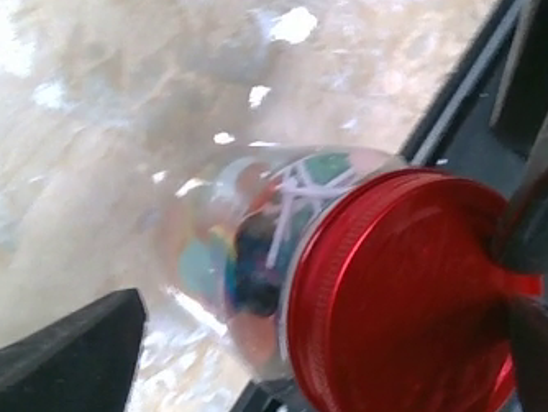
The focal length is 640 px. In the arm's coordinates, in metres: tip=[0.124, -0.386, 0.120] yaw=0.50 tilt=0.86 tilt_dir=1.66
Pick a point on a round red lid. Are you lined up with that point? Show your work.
Round red lid: at (397, 309)
Where the gripper would land if lowered vertically: (323, 309)
Error right in the image ≈ 0.009 m
Error up in the image ≈ 0.003 m
Image right, in the arm's axes = (cos(yaw), sin(yaw)) = (cos(0.50), sin(0.50)) = (0.878, 0.479)
Image up, in the arm's axes = (-sin(yaw), cos(yaw)) = (-0.479, 0.878)
Move = error right × image right + error up × image up = 0.009 × (0.878, 0.479) + 0.003 × (-0.479, 0.878) = (0.006, 0.007) m
New position = tip + move = (0.124, -0.386) + (0.006, 0.007) = (0.130, -0.379) m
Distance to move = √(0.006² + 0.007²) = 0.009 m
Lined up (within 0.02 m)? 0.009 < 0.02, so yes
